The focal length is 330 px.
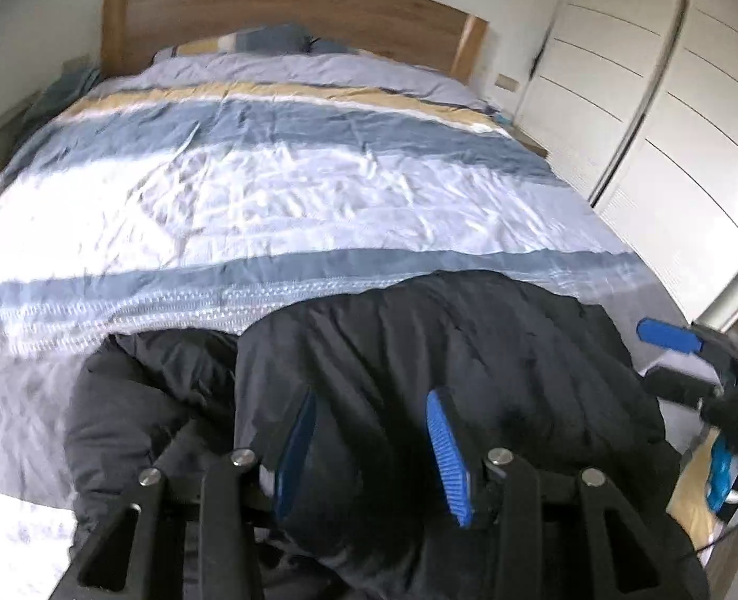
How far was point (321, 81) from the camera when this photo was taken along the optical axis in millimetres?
1021

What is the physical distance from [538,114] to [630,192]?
0.88m

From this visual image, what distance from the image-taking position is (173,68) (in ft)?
2.62

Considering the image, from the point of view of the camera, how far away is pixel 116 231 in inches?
13.01

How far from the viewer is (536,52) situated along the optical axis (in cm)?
150.7

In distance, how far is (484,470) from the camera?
0.07m

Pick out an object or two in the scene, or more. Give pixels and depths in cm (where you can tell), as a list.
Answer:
- wooden headboard (292, 12)
- black puffer jacket (429, 356)
- bed (271, 192): 46.4 cm

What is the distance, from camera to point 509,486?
0.06 metres

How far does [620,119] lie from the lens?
115.7 centimetres

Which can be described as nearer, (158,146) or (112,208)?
(112,208)

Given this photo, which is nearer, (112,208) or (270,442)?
(270,442)

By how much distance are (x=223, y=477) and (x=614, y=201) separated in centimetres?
194.2

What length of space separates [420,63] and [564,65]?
989 millimetres

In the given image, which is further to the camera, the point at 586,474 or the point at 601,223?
the point at 601,223

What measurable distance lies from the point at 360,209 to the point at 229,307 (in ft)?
0.84

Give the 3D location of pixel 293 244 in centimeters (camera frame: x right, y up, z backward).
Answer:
(-9.5, 6.9, -39.7)

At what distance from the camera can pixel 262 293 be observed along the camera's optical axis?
33.8 cm

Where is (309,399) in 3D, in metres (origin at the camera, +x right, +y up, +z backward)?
(-0.020, -0.033, -0.105)
